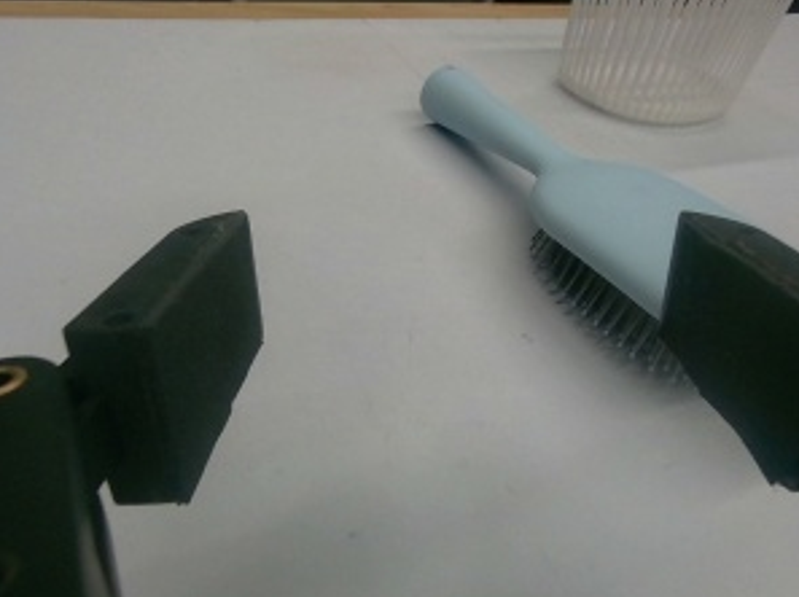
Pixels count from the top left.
Not the length, the width: how wide is the handle at (464, 106)? Use a full sentence.
Answer:
The real width of the handle at (464, 106) is roughly 0.022 m.
I'm trying to tell which is farther from the camera, the brush at (606, 205) or the basket at (673, 25). Use a full sentence.
Answer:
Of the brush at (606, 205) and the basket at (673, 25), the one farther from the camera is the basket.
Work out how far the handle at (464, 106) is from the camera's viewpoint. Use a full sentence.
Answer:
The distance between the lens and the handle at (464, 106) is 0.295 m.
What's the spatial distance between the basket at (673, 25) and the handle at (464, 106)? Use a full sentence.
Answer:
The real-world distance between the basket at (673, 25) and the handle at (464, 106) is approximately 0.135 m.
